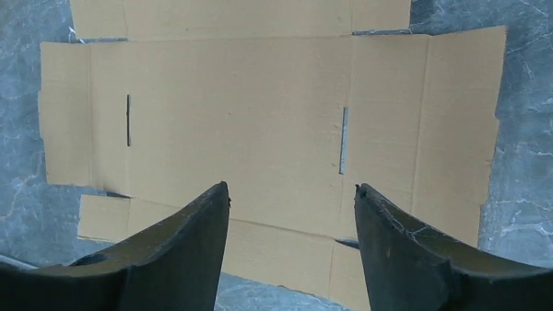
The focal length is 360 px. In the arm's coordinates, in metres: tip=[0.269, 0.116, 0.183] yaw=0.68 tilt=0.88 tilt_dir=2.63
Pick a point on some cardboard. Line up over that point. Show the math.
Cardboard: pixel (242, 4)
Where the gripper would land: (374, 156)
Error right in the picture ≈ -0.124 m
Error up in the picture ≈ 0.140 m
Picture right, in the arm's axes = (cos(yaw), sin(yaw)) = (cos(0.68), sin(0.68)) = (0.778, 0.629)
Picture up, in the arm's axes = (-sin(yaw), cos(yaw)) = (-0.629, 0.778)
Move = error right × picture right + error up × picture up = -0.124 × (0.778, 0.629) + 0.140 × (-0.629, 0.778) = (-0.185, 0.031) m
Target = tip + move = (0.269, 0.116) + (-0.185, 0.031) = (0.084, 0.147) m
Length of the move = √((-0.185)² + 0.031²) = 0.188 m
Lined up to begin with (within 0.02 m)? 0.188 ≥ 0.02, so no
